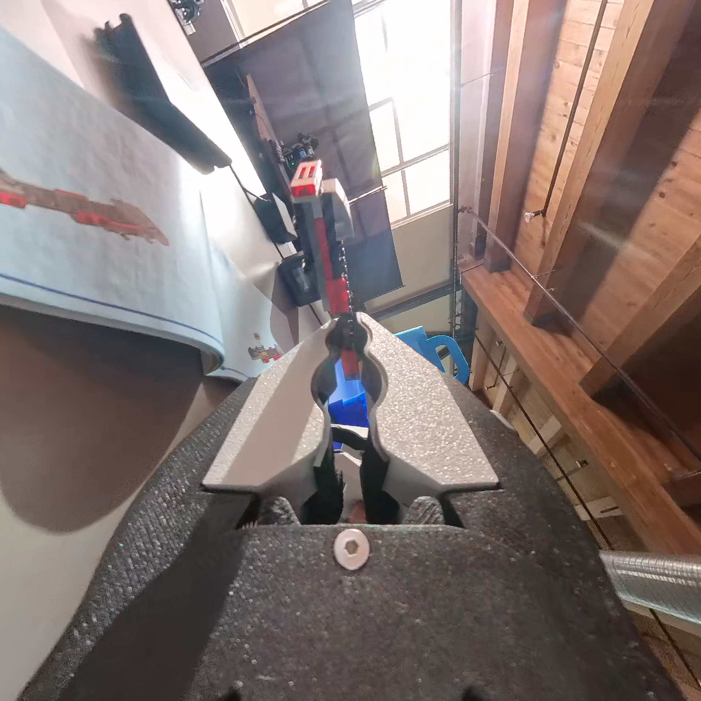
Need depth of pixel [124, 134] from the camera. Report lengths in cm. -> approx. 14.9 centimeters
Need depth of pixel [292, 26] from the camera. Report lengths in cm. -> approx. 252.0 centimeters
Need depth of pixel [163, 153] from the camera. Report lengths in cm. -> approx. 16.7 centimeters
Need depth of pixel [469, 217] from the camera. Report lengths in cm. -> approx. 473.6 centimeters
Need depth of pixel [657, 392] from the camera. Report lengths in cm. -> approx. 299.6 centimeters
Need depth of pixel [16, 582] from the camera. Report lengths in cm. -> approx. 7.1 centimeters
